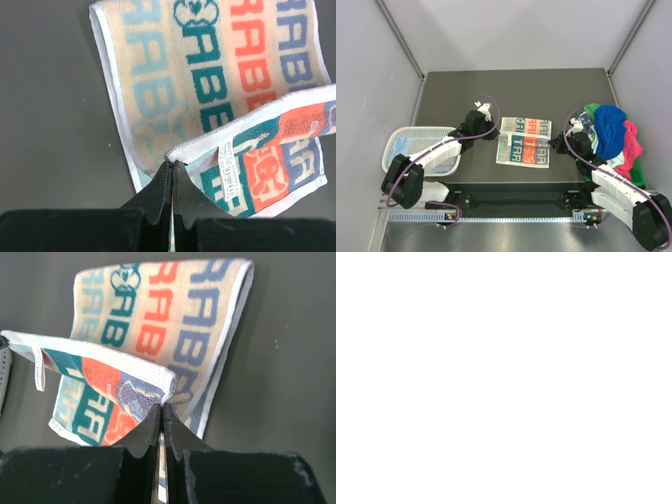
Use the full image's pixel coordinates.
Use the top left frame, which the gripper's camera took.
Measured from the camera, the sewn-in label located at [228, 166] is 0.18 m away.
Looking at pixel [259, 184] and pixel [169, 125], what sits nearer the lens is pixel [169, 125].
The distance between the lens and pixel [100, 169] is 0.22 m.
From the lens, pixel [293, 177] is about 0.31 m away.
